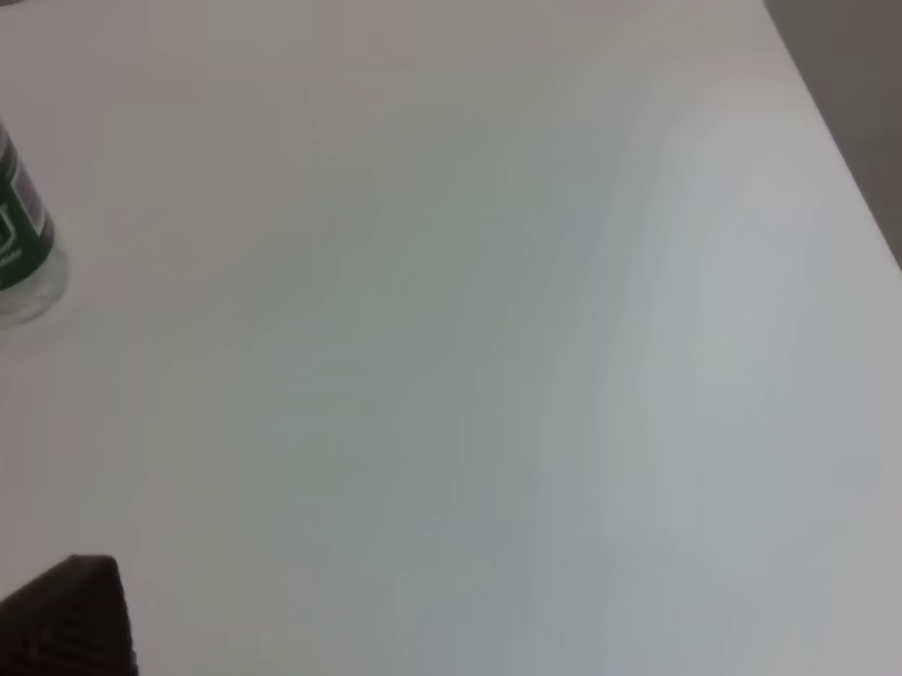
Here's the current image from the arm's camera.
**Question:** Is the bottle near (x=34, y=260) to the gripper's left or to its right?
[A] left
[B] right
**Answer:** A

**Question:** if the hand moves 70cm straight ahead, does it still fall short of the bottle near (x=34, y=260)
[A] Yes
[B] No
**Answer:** B

